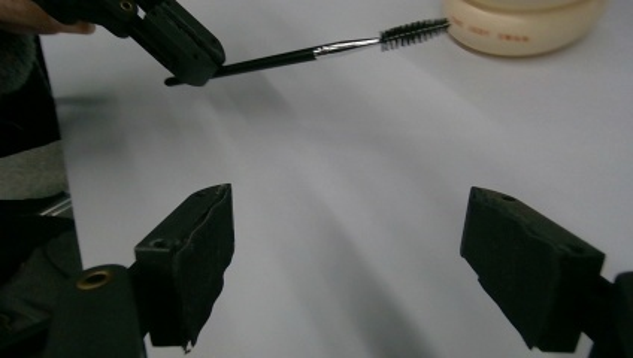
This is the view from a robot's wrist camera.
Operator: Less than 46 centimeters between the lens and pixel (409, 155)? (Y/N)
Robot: Y
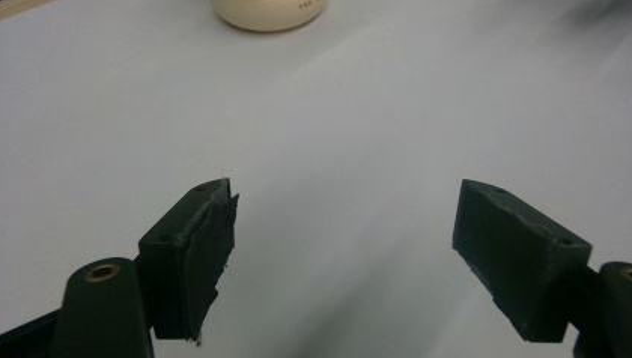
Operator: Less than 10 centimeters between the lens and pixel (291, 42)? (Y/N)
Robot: N
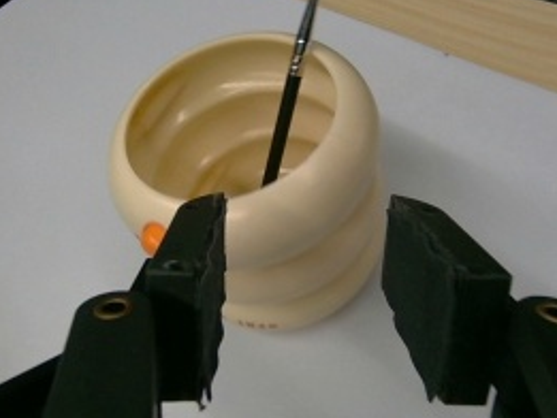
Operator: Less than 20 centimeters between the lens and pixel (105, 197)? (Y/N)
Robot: N
